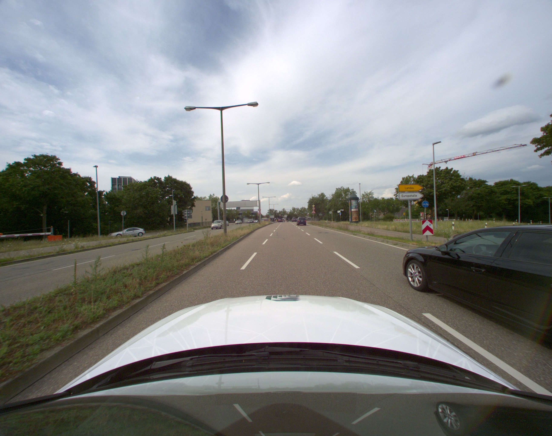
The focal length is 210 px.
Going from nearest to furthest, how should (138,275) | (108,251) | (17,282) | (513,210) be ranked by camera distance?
(138,275)
(17,282)
(108,251)
(513,210)

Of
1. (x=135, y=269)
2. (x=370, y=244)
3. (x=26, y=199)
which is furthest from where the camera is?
(x=26, y=199)

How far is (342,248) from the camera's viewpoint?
33.3 ft

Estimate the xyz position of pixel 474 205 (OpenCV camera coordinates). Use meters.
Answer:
(60.39, -3.46, 64.01)

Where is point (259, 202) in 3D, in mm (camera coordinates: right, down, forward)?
(-5893, -4079, 60621)

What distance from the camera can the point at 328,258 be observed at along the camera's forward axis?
774 centimetres

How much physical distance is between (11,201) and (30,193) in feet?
10.1

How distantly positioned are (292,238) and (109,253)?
11.3m

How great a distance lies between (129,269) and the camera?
573cm

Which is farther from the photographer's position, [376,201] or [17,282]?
[376,201]

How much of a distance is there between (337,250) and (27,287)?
10014 mm

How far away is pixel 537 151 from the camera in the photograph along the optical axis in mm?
19054

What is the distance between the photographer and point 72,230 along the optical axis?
33701 mm

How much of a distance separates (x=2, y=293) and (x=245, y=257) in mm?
6141

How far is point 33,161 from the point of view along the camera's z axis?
84.5ft

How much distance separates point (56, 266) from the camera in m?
8.55

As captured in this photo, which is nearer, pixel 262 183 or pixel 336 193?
pixel 262 183

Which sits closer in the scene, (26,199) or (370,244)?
(370,244)

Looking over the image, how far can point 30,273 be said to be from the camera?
7.30m

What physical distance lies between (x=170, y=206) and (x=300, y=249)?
44.9 meters

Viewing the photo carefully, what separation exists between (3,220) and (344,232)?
158 feet

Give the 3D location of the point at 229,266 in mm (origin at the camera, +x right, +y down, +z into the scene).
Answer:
(-1626, 1580, 6598)

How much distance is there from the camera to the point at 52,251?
12.4 m
